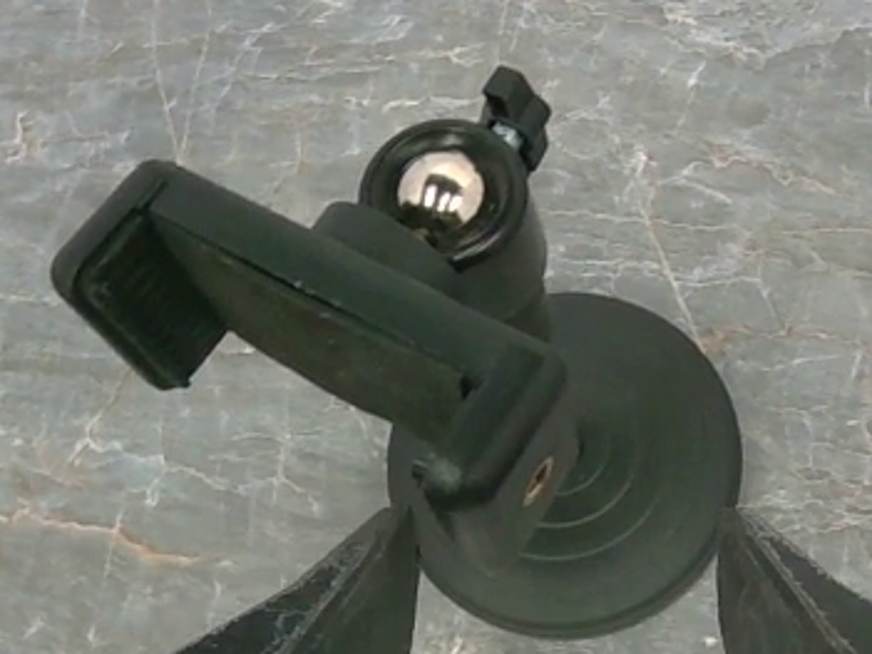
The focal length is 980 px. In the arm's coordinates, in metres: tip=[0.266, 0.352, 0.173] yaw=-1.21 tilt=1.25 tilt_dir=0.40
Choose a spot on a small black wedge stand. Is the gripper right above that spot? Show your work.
Small black wedge stand: pixel (565, 443)
Going straight down, the gripper lands at: (566, 532)
Offset right in the image ≈ 0.002 m
Offset up in the image ≈ 0.010 m
Image right, in the arm's axes = (cos(yaw), sin(yaw)) = (cos(-1.21), sin(-1.21)) = (0.353, -0.936)
Image up, in the arm's axes = (-sin(yaw), cos(yaw)) = (0.936, 0.353)
Move = offset right × image right + offset up × image up = 0.002 × (0.353, -0.936) + 0.010 × (0.936, 0.353) = (0.010, 0.002) m
New position = tip + move = (0.266, 0.352) + (0.010, 0.002) = (0.276, 0.354) m
Distance to move = √(0.010² + 0.002²) = 0.010 m
Lined up (within 0.02 m)? 0.010 < 0.02, so yes
